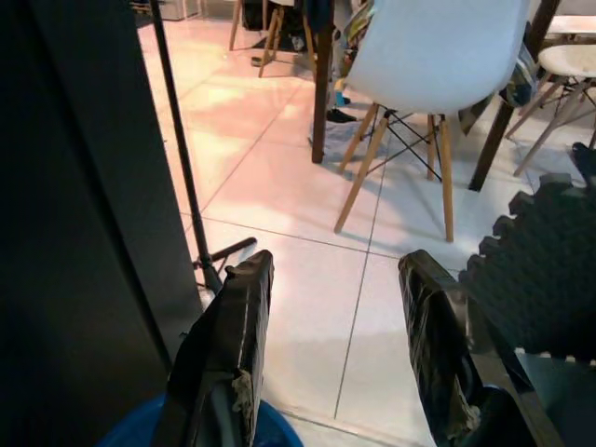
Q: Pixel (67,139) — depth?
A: About 41.0 centimetres.
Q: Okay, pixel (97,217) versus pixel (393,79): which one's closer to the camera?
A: Pixel (97,217).
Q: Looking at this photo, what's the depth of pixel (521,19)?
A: Around 74.8 centimetres.
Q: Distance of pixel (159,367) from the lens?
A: Roughly 70.6 centimetres from the viewpoint.
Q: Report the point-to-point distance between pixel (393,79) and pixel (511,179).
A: Close to 80.9 centimetres.
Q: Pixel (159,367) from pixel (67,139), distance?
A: About 46.9 centimetres, straight-line.
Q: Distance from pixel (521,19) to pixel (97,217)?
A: Roughly 84.3 centimetres.
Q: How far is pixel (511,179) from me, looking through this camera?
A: Close to 140.5 centimetres.
